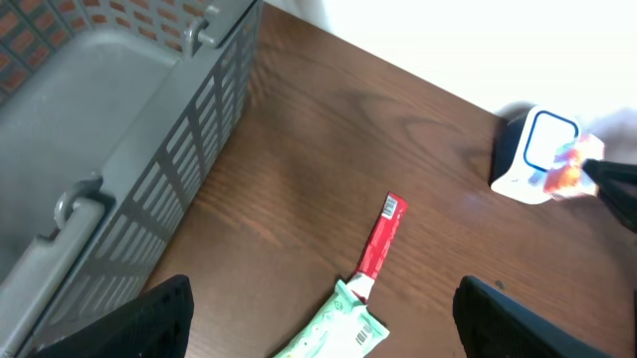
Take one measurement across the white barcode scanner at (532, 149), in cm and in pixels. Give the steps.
Physical size: about 13.5 cm
Edge pixels: (511, 197), (550, 111)
Size in the image = sqrt((550 - 511)^2 + (197 - 111)^2) = 94 px
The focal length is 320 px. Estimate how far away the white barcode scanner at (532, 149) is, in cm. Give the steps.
Depth = focal length * physical size / size in the image = 320 * 13.5 / 94 = 46.0 cm
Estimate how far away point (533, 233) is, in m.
0.493
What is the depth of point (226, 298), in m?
0.379
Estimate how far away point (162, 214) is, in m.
0.263
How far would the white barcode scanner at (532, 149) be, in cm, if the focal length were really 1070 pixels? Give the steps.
Depth = focal length * physical size / size in the image = 1070 * 13.5 / 94 = 153.7 cm
